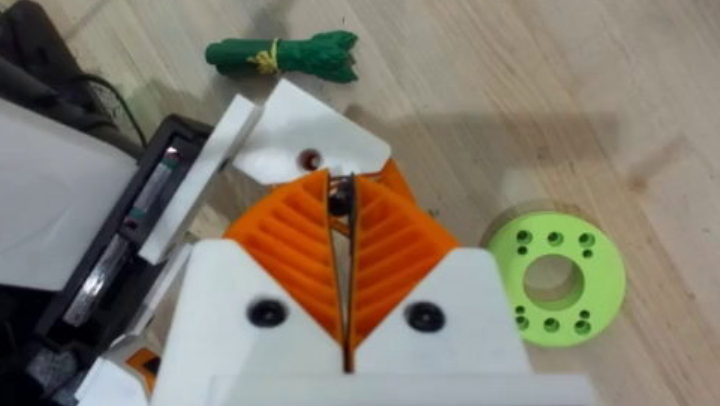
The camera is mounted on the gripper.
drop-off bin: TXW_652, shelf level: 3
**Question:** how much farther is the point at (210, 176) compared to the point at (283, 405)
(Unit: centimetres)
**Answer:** around 10.1 centimetres

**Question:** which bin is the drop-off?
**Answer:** the drop-off bin is TXW_652.

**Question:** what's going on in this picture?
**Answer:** a white and orange gripper is over a light wood-look surface with a bright green ring full of holes and a dark green tied bundle lying nearby.

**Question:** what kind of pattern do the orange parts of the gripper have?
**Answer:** they have a row of slanted parallel ribs.

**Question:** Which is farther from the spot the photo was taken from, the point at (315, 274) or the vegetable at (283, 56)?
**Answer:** the vegetable at (283, 56)

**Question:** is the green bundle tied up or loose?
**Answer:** it's tied up around the middle.

